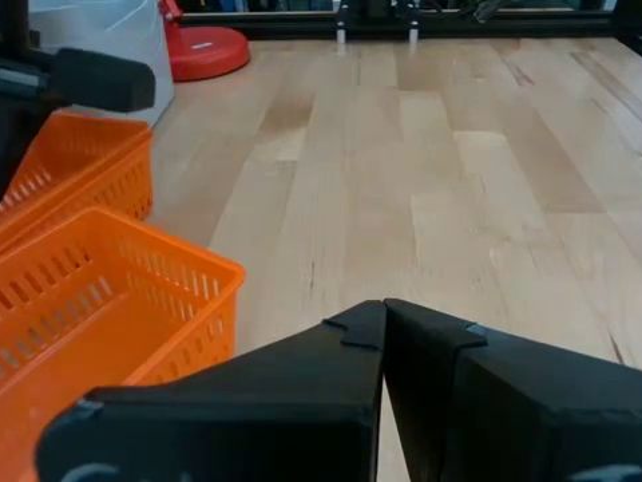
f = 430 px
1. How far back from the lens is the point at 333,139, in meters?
Depth: 0.418 meters.
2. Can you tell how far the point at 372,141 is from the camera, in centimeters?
Approximately 41.2 centimeters.
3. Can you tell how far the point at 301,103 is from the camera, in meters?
0.487 meters.
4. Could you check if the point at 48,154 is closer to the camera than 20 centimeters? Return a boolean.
False
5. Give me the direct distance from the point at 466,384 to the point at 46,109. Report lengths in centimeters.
Straight line: 28.2 centimeters.
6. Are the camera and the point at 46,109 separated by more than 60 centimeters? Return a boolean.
False
